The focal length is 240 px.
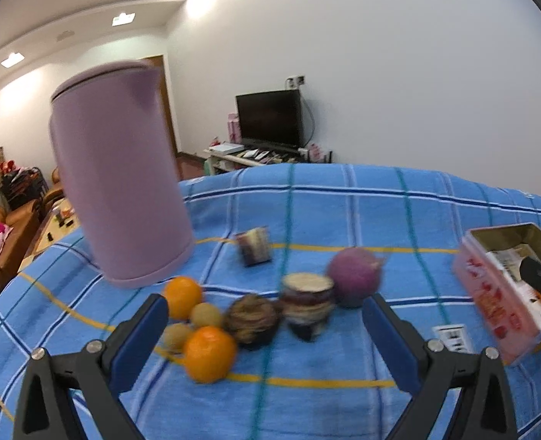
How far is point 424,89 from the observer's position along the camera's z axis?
924 mm

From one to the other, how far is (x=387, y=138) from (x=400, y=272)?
130.0 cm

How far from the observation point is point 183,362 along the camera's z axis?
5.08 inches

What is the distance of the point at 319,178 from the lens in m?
0.306

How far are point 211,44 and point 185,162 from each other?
83.85 inches

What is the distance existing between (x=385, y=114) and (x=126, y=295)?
1.476 metres

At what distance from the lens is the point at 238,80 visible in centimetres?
208.6

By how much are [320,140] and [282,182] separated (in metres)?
1.486

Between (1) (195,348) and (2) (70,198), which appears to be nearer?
(1) (195,348)

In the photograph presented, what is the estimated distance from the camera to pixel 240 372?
0.462 ft

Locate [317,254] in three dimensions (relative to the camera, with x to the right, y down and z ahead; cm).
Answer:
(5.2, 3.7, 25.1)

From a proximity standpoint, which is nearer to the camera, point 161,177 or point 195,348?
point 195,348

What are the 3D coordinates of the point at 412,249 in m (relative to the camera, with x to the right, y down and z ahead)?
(0.168, 0.034, 0.240)

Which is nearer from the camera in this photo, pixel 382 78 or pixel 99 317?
pixel 99 317

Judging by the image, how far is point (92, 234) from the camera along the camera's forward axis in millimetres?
195

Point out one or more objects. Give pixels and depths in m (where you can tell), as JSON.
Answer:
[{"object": "tin", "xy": [501, 297]}, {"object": "dark brown fruit", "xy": [252, 320], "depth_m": 0.157}, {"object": "tall lilac kettle", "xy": [117, 205], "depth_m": 0.187}, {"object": "purple round fruit", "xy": [353, 277], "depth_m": 0.165}]

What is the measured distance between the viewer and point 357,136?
1397 mm

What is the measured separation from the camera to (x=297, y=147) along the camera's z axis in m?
1.677
